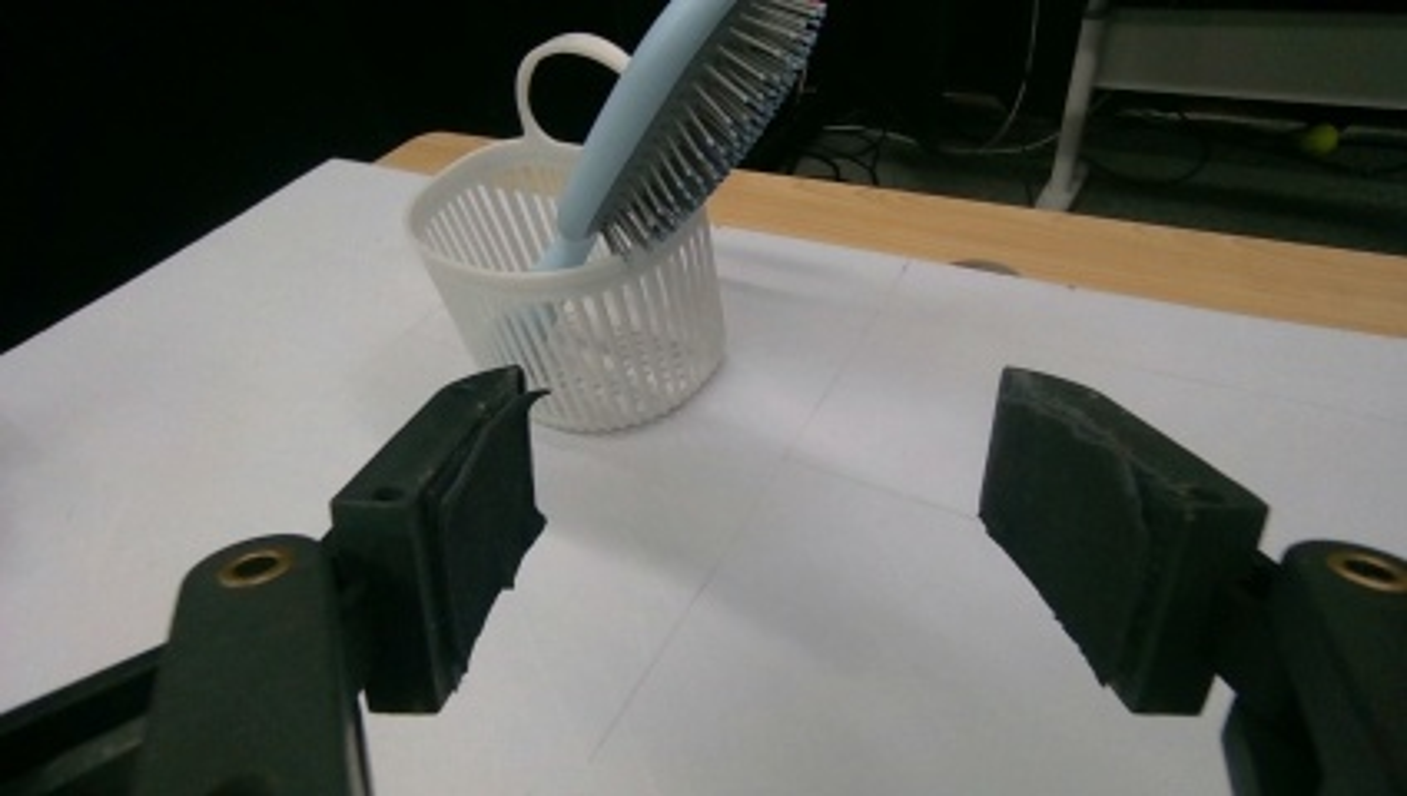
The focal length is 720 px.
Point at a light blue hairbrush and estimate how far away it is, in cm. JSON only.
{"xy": [705, 84], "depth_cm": 21.1}
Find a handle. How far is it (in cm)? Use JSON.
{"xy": [582, 44], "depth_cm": 29.0}
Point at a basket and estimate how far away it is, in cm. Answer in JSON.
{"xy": [608, 326], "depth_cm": 27.8}
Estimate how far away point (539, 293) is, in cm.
26.2
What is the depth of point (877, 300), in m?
0.365
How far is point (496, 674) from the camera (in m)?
0.251
